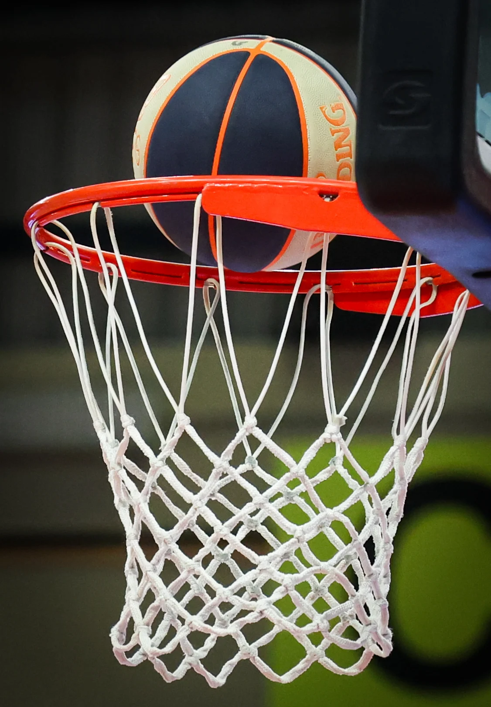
Width of the basketball greater than 0.4 m?
a) No b) Yes
-> a) No
what length is the orange basketball rim
a) 0.5 m b) 0.7 m
-> a) 0.5 m
Guess how far the orange basketball rim is from the lens.
a) 4.0 m b) 1.8 m c) 2.7 m d) 1.2 m
-> d) 1.2 m
